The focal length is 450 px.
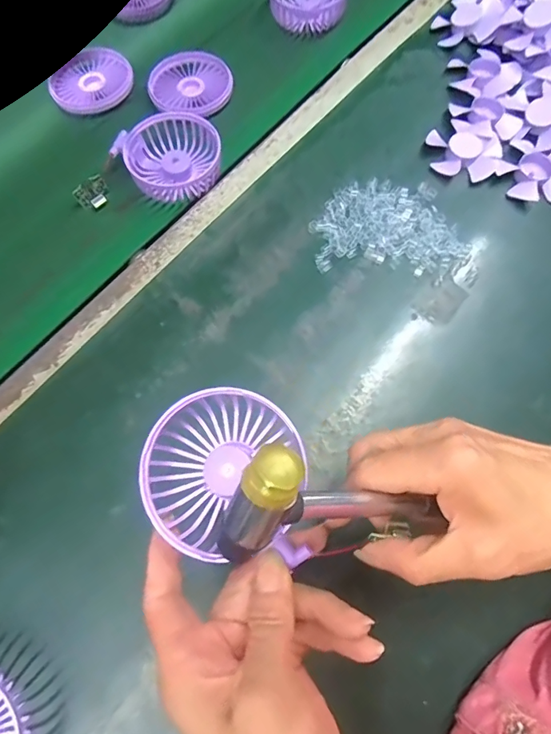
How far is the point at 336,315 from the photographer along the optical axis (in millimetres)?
381

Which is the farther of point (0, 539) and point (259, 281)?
point (259, 281)

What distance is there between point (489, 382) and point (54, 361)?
0.35 m

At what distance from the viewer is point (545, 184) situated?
41.9 cm

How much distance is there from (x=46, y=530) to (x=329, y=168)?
1.280ft

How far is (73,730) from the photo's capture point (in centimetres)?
28.8

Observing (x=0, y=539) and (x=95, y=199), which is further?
(x=95, y=199)

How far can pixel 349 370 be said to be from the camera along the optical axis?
1.199 ft

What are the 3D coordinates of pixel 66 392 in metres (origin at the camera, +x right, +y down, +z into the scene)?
(-0.165, 0.020, 0.358)

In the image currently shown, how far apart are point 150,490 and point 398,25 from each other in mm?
559

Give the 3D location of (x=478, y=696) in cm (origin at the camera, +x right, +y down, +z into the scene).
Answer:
(11.9, 19.3, 26.6)

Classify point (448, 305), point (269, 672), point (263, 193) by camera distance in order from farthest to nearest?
point (263, 193) > point (448, 305) > point (269, 672)

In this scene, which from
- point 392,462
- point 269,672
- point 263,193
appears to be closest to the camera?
point 269,672

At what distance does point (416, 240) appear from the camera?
401 millimetres

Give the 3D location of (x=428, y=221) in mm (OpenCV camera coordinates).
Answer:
(137, -131, 407)

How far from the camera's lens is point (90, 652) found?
11.85 inches

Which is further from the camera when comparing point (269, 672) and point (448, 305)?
point (448, 305)

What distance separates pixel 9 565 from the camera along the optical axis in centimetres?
31.5

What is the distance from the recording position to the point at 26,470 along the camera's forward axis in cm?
33.7

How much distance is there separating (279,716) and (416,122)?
491 millimetres

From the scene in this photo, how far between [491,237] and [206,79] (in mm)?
338

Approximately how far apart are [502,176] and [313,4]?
299mm

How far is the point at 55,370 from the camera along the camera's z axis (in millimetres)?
370
